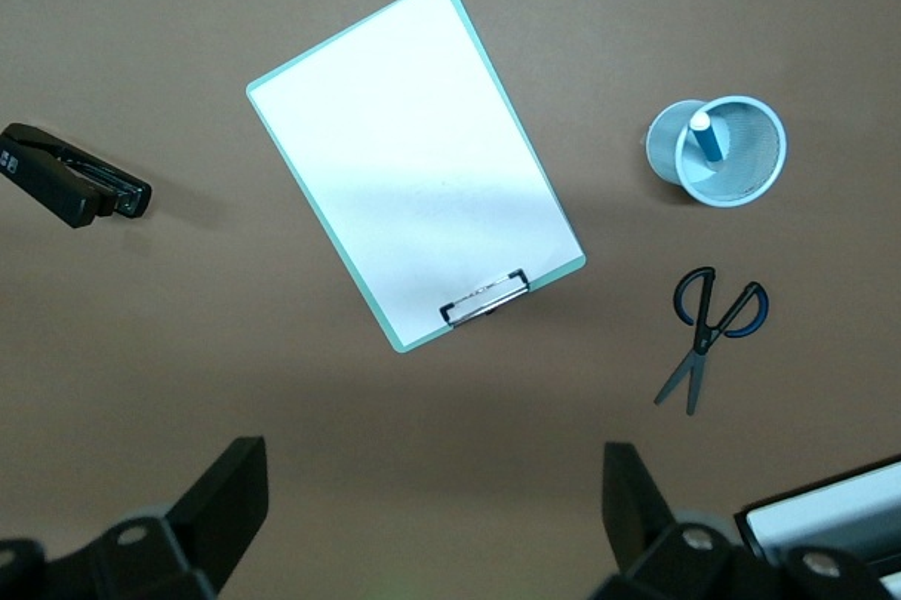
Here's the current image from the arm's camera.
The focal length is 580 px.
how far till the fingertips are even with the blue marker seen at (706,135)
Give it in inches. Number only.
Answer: 12.4
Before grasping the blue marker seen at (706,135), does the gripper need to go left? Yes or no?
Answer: No.
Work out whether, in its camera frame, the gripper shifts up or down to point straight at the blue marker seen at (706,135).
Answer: up
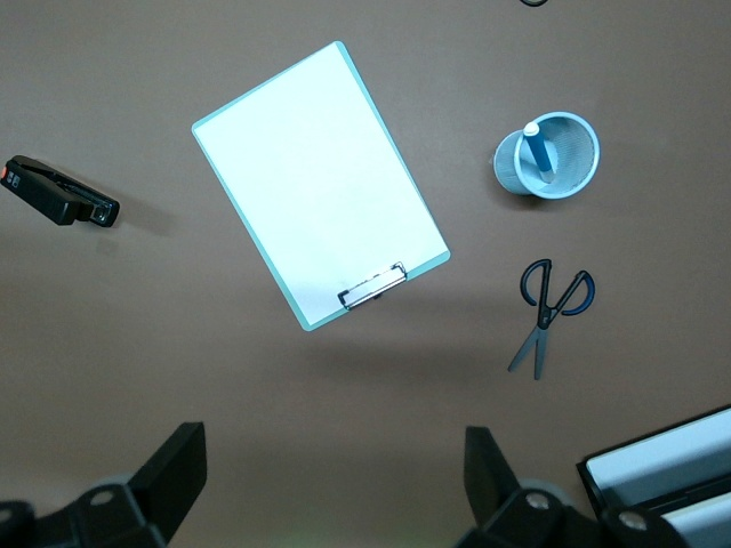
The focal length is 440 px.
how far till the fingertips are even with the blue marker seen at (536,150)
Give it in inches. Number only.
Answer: 13.3
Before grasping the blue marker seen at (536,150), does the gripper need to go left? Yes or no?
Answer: No.
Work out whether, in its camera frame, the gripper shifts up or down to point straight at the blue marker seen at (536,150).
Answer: up
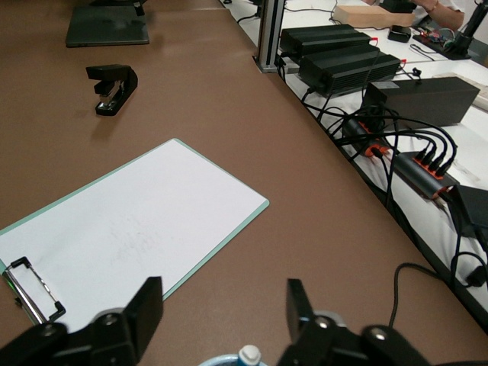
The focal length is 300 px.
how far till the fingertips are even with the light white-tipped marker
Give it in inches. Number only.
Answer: 1.0
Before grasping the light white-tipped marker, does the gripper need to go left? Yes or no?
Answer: No.
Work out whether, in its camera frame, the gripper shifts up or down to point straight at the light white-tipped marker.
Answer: down
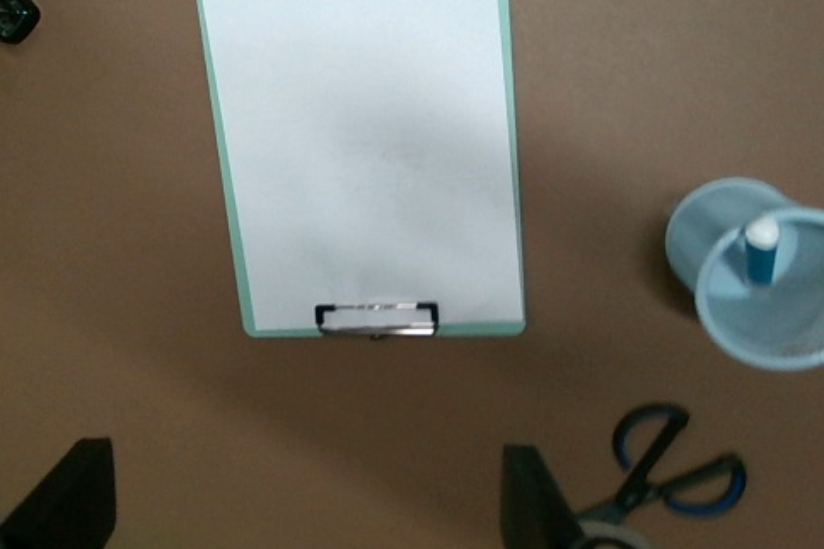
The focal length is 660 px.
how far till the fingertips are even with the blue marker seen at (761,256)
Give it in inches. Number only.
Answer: 7.5
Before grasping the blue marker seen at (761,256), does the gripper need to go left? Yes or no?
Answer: No.
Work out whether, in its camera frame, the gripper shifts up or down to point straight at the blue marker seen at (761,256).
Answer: up
